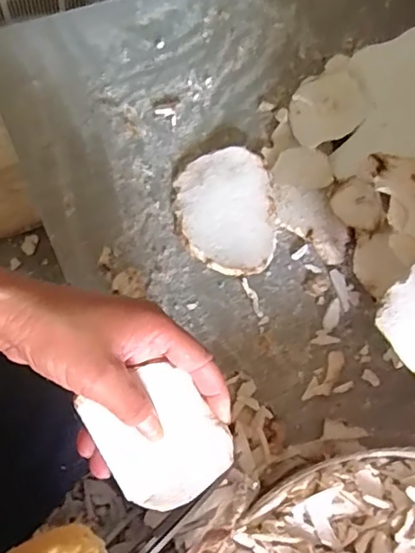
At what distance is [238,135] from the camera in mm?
504

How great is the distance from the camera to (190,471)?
1.038 feet

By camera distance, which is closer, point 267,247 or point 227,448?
point 227,448

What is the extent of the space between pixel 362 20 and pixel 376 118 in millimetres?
166

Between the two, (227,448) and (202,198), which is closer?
(227,448)

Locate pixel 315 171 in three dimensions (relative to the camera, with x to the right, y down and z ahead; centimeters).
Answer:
(8.8, -8.6, 46.3)

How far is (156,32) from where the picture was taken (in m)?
0.544

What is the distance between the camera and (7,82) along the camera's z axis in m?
0.490

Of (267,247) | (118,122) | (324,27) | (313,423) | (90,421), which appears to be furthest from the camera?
(324,27)

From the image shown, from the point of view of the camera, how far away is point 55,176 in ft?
1.533

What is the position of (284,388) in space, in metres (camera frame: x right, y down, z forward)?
(0.056, 0.084, 0.407)

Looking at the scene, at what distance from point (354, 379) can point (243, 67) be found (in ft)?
1.023

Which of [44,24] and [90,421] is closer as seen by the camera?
[90,421]

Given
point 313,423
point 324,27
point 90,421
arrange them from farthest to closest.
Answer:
point 324,27 > point 313,423 > point 90,421

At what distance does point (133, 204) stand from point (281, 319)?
155 mm

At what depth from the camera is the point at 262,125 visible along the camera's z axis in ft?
1.672

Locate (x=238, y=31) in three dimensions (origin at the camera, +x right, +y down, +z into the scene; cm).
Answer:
(3.0, -23.8, 55.0)

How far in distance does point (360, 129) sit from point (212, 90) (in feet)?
0.468

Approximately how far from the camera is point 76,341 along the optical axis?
0.901ft

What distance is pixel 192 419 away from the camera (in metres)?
0.327

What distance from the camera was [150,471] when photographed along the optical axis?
315 mm

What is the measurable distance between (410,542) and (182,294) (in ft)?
0.754

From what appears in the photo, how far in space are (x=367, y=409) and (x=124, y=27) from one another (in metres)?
0.417
